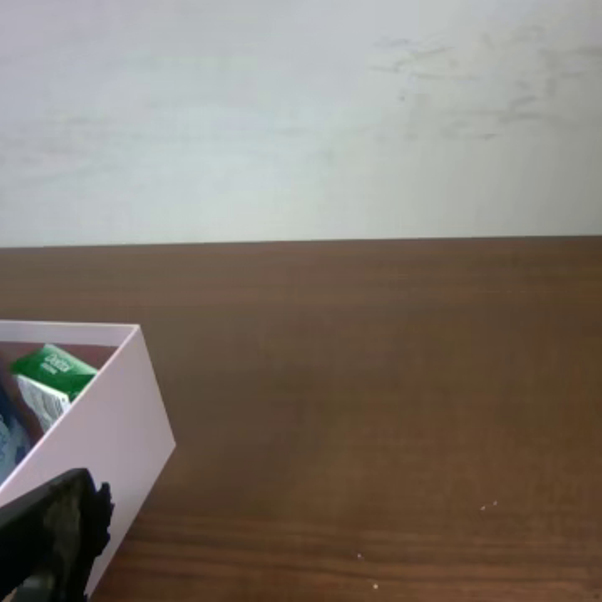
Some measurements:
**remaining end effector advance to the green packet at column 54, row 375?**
Estimated 16.0 cm.

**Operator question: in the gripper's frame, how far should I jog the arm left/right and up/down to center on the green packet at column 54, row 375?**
Move the gripper 15.6 cm left and 7.8 cm down.

